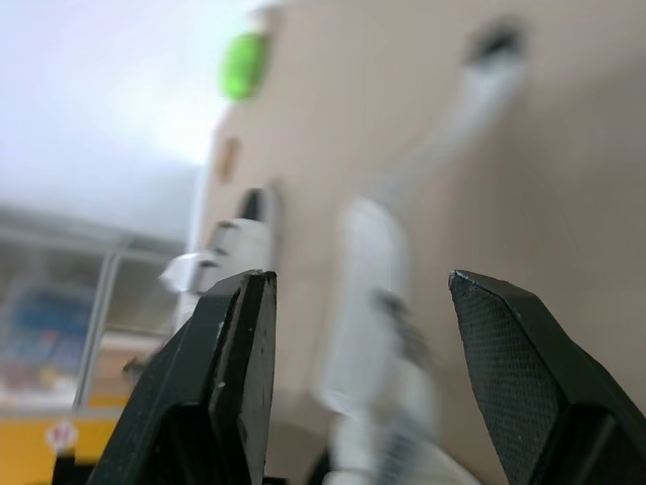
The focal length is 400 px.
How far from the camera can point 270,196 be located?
40.7 cm

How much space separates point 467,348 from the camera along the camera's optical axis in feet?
0.320

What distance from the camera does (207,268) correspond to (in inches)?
13.28

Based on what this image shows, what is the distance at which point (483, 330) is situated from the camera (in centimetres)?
8.6

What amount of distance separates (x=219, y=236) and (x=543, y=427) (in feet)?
1.066

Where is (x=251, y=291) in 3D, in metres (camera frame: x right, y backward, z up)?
(-0.014, -0.078, -0.009)

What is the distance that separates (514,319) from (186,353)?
5.7cm

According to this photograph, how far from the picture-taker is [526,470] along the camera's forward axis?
0.067m

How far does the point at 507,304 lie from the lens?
75 millimetres

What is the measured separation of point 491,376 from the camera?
0.082 meters

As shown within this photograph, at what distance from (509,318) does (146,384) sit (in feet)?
0.208

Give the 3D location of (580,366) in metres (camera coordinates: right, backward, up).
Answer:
(0.041, -0.062, -0.019)

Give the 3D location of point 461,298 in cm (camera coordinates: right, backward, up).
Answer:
(3.5, -10.1, -1.4)

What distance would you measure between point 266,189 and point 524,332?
36.2cm

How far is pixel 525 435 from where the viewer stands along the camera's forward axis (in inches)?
2.67

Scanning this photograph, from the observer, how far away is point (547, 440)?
0.061 metres
